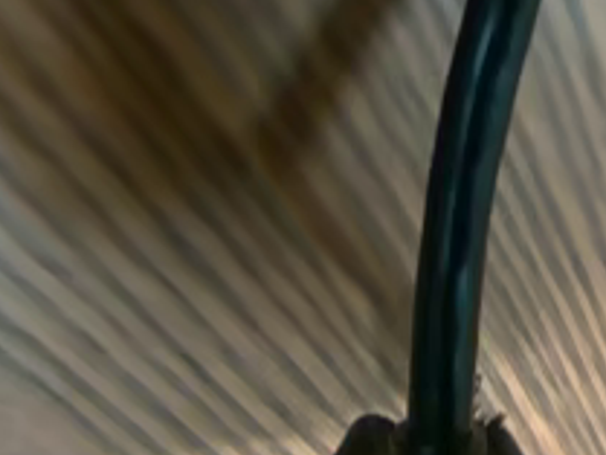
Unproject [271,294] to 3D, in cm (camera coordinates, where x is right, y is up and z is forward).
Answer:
(-0.3, -0.6, 9.4)

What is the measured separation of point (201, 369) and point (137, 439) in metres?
0.012

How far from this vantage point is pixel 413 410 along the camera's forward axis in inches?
3.40

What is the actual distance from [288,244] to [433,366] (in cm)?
1.7

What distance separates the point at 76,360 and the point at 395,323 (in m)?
0.031

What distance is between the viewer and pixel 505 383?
11.1cm

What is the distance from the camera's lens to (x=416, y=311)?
0.283 ft

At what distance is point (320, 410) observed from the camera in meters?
0.107

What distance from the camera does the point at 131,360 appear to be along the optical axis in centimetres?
9.7

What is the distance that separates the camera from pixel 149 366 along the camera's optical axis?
9.8 centimetres

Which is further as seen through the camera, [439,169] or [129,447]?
[129,447]

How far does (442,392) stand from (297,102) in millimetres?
29

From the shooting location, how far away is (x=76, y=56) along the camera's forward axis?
7.3 centimetres

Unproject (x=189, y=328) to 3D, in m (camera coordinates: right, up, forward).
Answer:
(-0.010, -0.010, 0.095)

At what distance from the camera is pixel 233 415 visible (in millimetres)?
105

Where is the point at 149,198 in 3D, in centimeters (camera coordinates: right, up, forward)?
(-1.3, 0.3, 8.3)

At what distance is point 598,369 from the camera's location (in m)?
0.113
